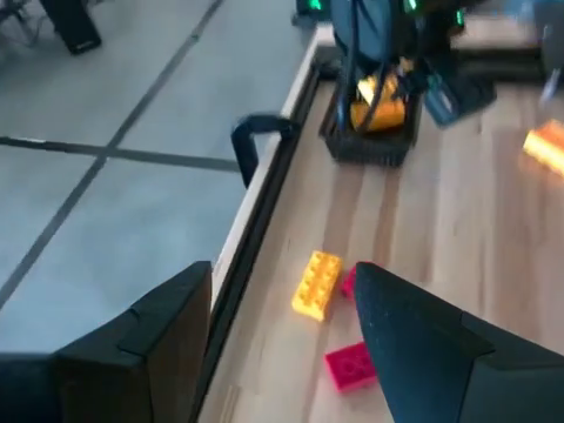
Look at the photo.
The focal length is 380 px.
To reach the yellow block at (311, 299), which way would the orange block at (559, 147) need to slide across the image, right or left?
left
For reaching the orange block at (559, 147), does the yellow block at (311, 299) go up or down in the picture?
up
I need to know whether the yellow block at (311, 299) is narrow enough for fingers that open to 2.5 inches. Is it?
yes
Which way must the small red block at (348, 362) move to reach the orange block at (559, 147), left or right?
right
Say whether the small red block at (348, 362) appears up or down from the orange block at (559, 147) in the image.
down
